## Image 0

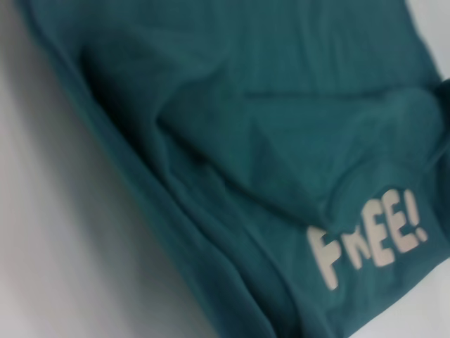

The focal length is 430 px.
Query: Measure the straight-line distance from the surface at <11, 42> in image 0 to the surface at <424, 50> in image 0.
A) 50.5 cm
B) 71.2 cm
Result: A
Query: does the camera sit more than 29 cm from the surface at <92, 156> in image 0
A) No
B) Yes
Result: A
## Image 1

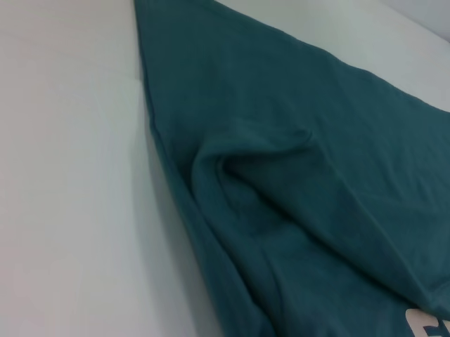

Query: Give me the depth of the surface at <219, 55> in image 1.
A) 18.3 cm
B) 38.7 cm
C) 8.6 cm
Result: B
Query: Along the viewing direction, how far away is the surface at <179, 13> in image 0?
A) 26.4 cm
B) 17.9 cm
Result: A
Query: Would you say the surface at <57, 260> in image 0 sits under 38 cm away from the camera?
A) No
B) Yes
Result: B
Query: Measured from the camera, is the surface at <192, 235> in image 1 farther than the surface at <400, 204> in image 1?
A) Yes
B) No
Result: B
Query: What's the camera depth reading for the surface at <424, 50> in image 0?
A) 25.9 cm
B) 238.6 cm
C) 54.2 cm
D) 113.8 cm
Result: C
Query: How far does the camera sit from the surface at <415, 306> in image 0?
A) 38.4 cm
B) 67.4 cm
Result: A
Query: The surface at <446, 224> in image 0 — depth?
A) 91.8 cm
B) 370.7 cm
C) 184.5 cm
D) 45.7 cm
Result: D
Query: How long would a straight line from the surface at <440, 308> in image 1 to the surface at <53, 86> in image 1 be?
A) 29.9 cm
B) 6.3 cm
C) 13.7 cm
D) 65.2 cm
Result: A
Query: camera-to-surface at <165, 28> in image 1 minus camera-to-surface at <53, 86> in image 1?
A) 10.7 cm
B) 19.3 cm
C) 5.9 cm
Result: A
